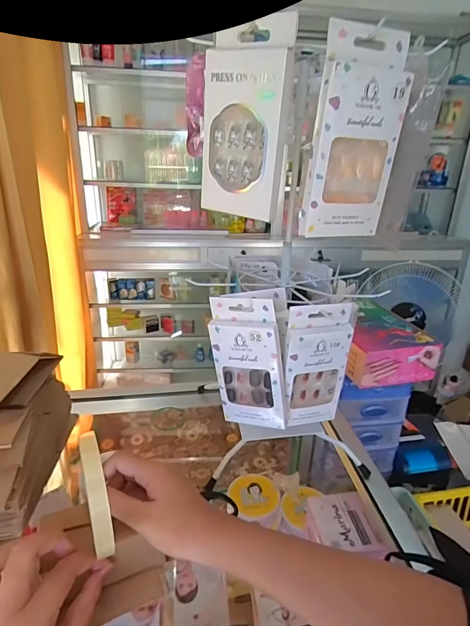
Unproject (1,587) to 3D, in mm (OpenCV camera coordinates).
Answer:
(-159, 187, 259)

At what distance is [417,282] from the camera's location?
1.377 meters

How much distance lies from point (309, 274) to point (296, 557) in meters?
0.308

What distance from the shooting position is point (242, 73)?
27.7cm

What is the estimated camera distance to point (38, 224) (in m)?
1.296

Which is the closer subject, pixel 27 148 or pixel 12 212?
pixel 12 212

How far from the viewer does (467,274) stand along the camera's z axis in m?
2.043

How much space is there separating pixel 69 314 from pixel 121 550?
1.348 m

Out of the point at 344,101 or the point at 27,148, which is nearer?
the point at 344,101

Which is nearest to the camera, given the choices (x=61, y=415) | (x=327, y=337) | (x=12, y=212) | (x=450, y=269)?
(x=327, y=337)

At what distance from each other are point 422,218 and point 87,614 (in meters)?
2.406

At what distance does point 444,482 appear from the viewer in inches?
28.53

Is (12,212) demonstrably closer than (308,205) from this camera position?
No

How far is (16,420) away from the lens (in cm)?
39.3

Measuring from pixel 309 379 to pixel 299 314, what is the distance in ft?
0.257

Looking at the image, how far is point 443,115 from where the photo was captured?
1.952 metres

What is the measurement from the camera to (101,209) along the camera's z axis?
1.992 metres

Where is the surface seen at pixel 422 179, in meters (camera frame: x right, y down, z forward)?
(1.003, -0.711, 2.031)

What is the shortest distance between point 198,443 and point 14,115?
1530 millimetres

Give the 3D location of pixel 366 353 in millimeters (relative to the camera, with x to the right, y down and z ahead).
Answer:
(197, 61, 573)

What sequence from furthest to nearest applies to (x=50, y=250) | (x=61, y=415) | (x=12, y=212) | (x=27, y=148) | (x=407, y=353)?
(x=50, y=250) → (x=27, y=148) → (x=12, y=212) → (x=407, y=353) → (x=61, y=415)

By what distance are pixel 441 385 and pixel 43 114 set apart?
7.290 ft

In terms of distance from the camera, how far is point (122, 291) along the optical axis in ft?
6.062
